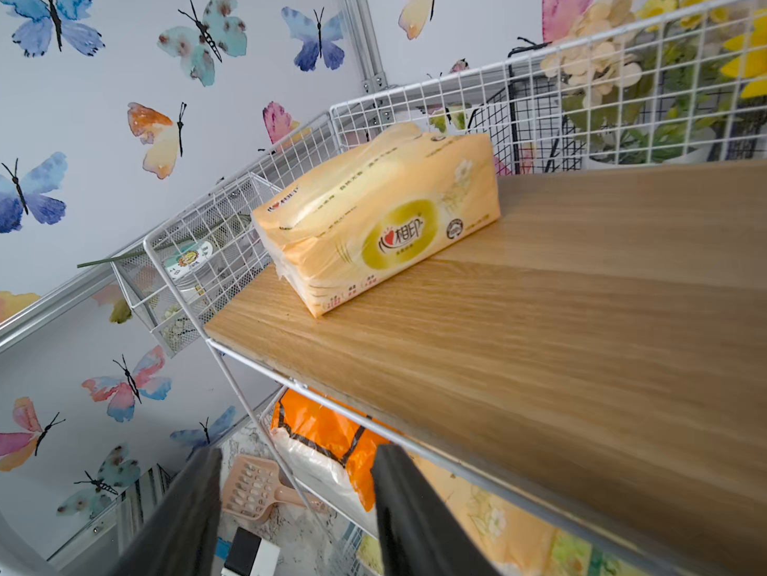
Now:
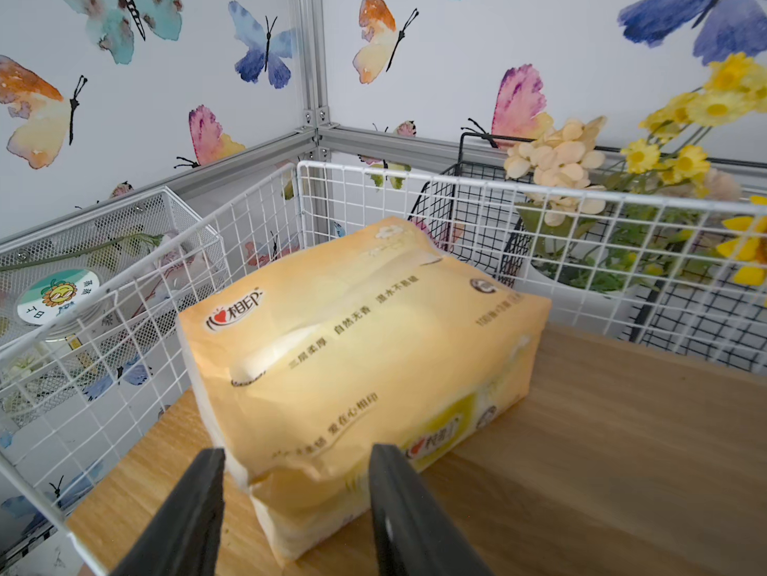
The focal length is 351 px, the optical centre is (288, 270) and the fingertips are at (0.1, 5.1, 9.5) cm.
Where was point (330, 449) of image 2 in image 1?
[328, 234]
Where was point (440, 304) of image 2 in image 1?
[405, 155]
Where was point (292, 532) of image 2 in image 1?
[311, 280]
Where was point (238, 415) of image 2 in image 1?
[282, 236]
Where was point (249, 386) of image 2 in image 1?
[290, 229]
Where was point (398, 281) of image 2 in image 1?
[384, 152]
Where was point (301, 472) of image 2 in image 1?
[307, 239]
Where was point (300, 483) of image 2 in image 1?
[307, 245]
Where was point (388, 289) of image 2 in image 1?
[376, 158]
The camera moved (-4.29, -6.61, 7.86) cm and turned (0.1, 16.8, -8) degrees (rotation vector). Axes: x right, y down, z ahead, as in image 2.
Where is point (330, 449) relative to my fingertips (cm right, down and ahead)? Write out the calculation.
In image 1: (328, 234)
Lens distortion: small
Without the rotation = (328, 234) rotated by (-0.1, -16.8, 8) degrees = (229, 233)
Disparity in y = 233 - 449 = -216 px
Pixels from centre = 233 - 270 = -37 px
Depth = (focal length * move down - pixels from centre * move ahead) / disparity = (351 * (-6.61) - (-37) * 7.86) / (-216) = (-2320.11 - (-290.82)) / (-216) = -2029.29 / (-216) = 9.4 cm
Right of the camera: about 1.1 cm
Down from the camera: about 4.5 cm
From the fingertips = (right, down, depth) - fingertips = (1.1, 4.5, 9.4) - (0.1, 5.1, 9.5) = (1.0, -0.6, -0.1) cm
Between the fingers? yes
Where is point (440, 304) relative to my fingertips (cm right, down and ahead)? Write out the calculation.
In image 1: (405, 155)
Lens distortion: small, but non-square pixels can throw off triangulation
Depth: about 13.1 cm
Right of the camera = (x - centre x) * depth / focal length = (440 - 288) * 13.1 / 351 = 5.7 cm
Down from the camera = (y - centre y) * depth / focal length = (304 - 270) * 13.1 / 351 = 1.3 cm
From the fingertips = (right, down, depth) - fingertips = (5.7, 1.3, 13.1) - (0.1, 5.1, 9.5) = (5.6, -3.8, 3.6) cm
Between the fingers? no
